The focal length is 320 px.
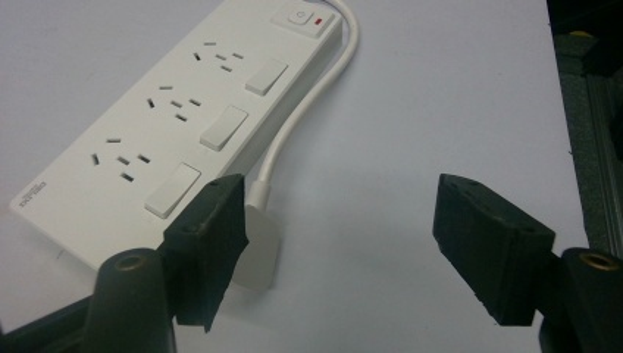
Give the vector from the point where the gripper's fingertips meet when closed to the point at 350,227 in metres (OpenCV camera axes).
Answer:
(0.013, 0.022, 0.066)

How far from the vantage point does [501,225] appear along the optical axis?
72mm

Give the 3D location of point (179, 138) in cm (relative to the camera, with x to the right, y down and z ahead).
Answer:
(-7.3, -2.1, 17.8)

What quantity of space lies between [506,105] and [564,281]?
187 millimetres

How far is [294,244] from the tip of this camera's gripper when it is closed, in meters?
0.07

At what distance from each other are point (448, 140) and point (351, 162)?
6.5 cm

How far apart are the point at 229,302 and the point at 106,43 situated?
224mm

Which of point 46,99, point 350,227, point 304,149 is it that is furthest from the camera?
point 46,99

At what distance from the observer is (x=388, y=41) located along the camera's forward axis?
0.24m

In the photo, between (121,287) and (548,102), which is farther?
(548,102)

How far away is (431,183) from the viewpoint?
0.624ft

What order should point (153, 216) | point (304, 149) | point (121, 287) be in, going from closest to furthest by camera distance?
point (121, 287)
point (153, 216)
point (304, 149)

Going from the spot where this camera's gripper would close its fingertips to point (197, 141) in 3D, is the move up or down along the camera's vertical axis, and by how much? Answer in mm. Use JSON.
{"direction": "up", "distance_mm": 25}

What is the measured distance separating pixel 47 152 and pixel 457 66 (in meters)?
0.28

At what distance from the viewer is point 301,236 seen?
17.7cm

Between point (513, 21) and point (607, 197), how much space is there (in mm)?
790

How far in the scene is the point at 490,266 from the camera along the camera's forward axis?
0.08 metres

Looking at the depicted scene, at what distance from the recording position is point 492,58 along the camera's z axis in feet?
0.78

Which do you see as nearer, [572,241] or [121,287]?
[121,287]

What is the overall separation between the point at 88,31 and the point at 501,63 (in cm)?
32.2

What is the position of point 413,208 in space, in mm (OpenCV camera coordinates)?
(59, 18, 183)

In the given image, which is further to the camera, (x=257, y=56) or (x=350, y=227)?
(x=257, y=56)

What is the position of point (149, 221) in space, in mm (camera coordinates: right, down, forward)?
(-79, 22, 156)

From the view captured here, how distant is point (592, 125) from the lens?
34.43 inches

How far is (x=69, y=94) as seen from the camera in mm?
225

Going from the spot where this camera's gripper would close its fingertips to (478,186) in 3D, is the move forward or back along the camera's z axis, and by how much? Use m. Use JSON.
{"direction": "back", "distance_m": 0.022}

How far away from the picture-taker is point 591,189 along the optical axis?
31.09 inches
